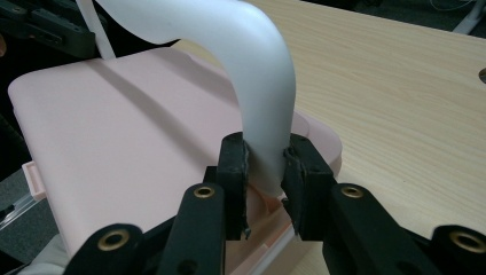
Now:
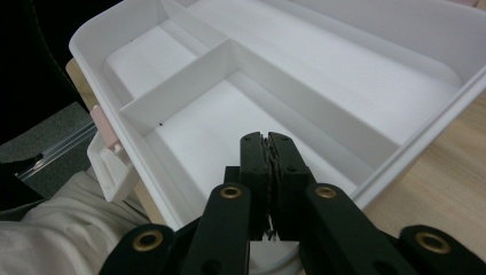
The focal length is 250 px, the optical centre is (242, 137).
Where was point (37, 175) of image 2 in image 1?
[7, 229]
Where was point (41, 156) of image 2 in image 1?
[12, 208]
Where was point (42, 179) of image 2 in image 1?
[14, 232]
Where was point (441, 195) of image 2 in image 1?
hidden
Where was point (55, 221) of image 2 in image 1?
out of view
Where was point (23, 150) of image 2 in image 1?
out of view
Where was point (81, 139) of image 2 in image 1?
hidden
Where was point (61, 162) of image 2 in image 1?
[35, 212]
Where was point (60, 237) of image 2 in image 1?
out of view
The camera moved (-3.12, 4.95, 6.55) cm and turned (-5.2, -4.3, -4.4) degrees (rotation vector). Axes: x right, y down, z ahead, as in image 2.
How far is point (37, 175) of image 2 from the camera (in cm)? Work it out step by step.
Match in image 1: (7, 229)
Lens distortion: small
Corrected for the turn = (7, 229) rotated by (5.2, 4.3, 4.4) degrees = (40, 183)
Disparity in y = 183 - 175 = 8 px, too small to triangulate
Depth ≈ 113.4 cm
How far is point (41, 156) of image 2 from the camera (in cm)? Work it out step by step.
Match in image 1: (12, 208)
Lens distortion: small
Corrected for the turn = (12, 208) rotated by (5.2, 4.3, 4.4) degrees = (45, 165)
Disparity in y = 165 - 156 = 9 px, too small to triangulate
Depth ≈ 119.6 cm
